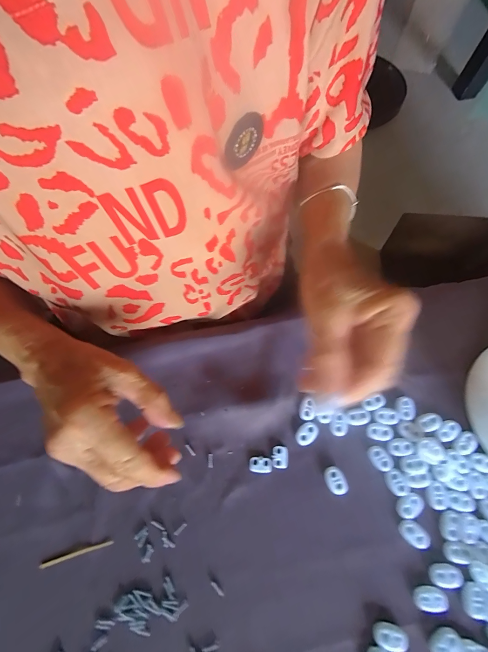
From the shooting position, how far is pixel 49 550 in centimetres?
24.5

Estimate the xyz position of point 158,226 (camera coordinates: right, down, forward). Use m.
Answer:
(-0.060, -0.069, 0.201)

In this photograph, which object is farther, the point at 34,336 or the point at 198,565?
the point at 198,565

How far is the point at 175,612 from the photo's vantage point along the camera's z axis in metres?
0.229

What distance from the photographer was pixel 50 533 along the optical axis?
24.7cm

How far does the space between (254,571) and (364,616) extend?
91 millimetres

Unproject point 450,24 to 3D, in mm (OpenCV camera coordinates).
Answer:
(1086, -1580, 1518)

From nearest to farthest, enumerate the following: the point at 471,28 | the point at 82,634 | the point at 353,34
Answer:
1. the point at 353,34
2. the point at 82,634
3. the point at 471,28

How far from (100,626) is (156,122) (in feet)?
1.160

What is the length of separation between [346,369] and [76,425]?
6.63 inches

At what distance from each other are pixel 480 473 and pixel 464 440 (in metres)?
0.028

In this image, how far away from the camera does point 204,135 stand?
0.169m

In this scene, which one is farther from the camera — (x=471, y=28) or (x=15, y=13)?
(x=471, y=28)

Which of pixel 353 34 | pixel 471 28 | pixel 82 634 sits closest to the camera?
pixel 353 34

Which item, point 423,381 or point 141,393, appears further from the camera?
point 423,381

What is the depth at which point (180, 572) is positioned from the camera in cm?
23.9

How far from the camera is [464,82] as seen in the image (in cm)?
110.9

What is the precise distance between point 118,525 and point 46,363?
0.518 ft

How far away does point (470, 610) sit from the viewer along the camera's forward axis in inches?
8.88

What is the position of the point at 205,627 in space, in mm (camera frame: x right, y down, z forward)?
(-30, 235, 226)

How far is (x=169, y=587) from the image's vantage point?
235mm

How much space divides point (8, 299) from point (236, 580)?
303 millimetres

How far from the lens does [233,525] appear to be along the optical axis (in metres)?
0.252
